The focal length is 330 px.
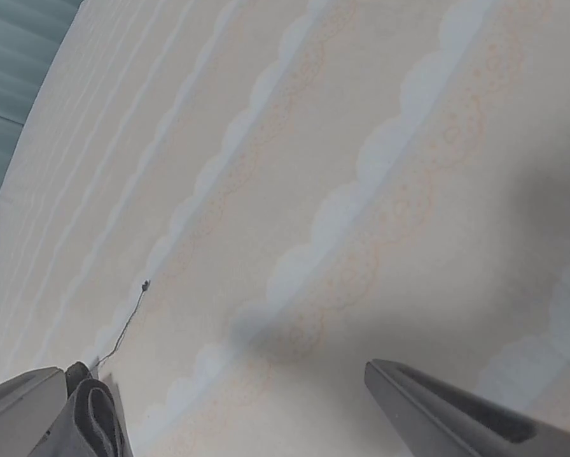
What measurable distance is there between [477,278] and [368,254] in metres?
0.035

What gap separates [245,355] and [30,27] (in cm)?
157.5

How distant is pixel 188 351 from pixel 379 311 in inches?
3.75

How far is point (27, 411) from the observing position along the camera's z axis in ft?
0.196

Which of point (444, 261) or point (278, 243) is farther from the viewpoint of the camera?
point (278, 243)

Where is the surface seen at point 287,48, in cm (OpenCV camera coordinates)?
(0.5, -9.1, 15.6)

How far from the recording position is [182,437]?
14.0cm

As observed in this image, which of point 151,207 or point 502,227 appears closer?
point 502,227

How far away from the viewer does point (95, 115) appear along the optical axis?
1.067 ft

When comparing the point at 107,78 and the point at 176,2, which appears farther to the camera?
the point at 107,78

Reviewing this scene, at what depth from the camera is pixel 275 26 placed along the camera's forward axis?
0.165 m

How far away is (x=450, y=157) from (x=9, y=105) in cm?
167.1

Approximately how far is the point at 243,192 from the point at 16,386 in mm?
120

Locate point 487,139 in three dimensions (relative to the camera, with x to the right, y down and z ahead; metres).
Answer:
(0.064, -0.026, 0.096)

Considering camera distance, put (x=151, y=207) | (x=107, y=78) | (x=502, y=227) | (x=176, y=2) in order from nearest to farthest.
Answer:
(x=502, y=227)
(x=151, y=207)
(x=176, y=2)
(x=107, y=78)

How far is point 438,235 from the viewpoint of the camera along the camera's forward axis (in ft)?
0.328

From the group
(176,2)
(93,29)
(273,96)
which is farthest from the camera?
(93,29)

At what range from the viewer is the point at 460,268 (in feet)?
0.309

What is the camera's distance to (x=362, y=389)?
10.2cm

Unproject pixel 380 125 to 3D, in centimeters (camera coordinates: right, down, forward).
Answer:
(3.6, -3.7, 11.9)

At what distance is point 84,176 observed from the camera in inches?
11.91

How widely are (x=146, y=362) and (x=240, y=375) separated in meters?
0.072

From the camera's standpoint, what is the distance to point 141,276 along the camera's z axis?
191 mm
